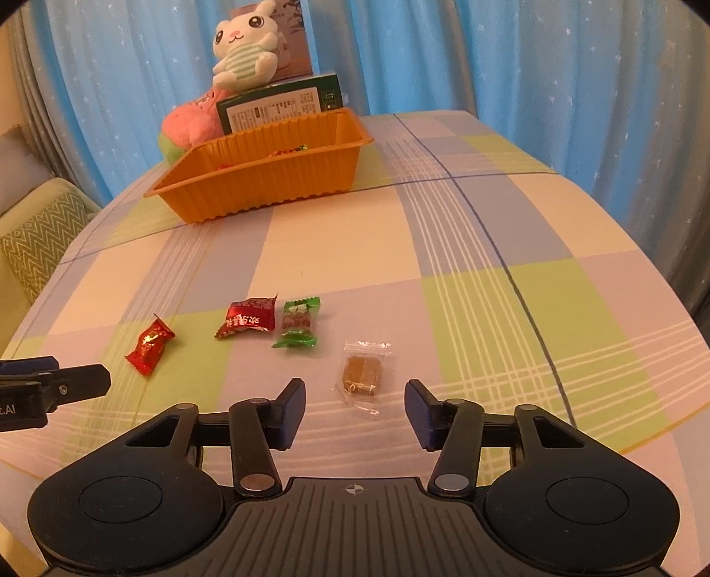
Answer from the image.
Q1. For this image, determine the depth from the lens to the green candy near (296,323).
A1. Looks like 0.222 meters.

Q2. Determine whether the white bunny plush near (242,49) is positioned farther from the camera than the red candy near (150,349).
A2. Yes.

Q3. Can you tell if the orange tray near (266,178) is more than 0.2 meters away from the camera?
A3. Yes.

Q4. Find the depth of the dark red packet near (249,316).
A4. It's roughly 0.232 meters from the lens.

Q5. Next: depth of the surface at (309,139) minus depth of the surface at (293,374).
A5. That's about 0.258 meters.

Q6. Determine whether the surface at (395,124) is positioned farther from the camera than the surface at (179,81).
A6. No.

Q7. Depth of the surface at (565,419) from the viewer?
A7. 0.156 meters or so.

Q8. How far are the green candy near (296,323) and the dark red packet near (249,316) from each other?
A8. They're about 0.038 meters apart.

